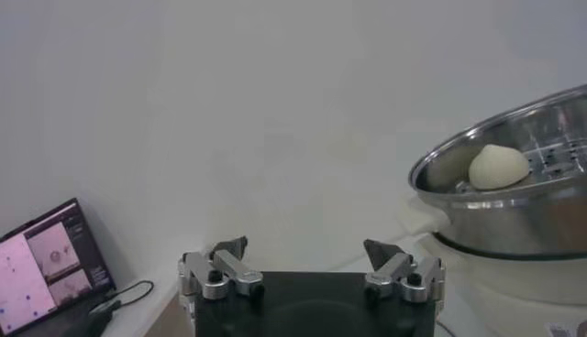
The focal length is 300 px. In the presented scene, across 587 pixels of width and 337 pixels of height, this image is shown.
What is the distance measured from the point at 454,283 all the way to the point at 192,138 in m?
0.63

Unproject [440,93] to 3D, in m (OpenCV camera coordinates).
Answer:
(0.328, -0.177, 0.670)

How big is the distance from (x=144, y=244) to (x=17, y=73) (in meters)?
0.53

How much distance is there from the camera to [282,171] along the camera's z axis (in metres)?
0.73

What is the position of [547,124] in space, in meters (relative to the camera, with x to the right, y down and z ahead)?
(0.373, -0.073, 0.440)

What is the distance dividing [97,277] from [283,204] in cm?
50.4

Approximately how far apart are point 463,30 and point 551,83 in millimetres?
224

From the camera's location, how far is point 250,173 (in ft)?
2.43

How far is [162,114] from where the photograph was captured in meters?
0.73

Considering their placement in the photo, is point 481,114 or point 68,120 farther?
point 68,120

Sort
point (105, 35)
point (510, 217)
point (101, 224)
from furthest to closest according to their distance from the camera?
1. point (101, 224)
2. point (105, 35)
3. point (510, 217)

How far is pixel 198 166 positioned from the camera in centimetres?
74.8

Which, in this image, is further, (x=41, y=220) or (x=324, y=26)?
(x=41, y=220)

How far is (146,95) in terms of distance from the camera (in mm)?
728

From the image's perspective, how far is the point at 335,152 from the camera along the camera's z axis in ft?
2.34

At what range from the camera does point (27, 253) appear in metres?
0.78

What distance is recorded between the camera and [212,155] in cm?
74.0

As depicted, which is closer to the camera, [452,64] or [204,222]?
[452,64]

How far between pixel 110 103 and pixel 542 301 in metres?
0.88

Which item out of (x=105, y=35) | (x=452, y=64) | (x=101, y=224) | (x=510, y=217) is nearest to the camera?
(x=510, y=217)

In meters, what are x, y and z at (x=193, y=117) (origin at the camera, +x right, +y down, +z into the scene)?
(-0.240, -0.134, 0.728)

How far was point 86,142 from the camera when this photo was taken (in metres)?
0.76

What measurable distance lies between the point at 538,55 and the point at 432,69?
0.22 metres
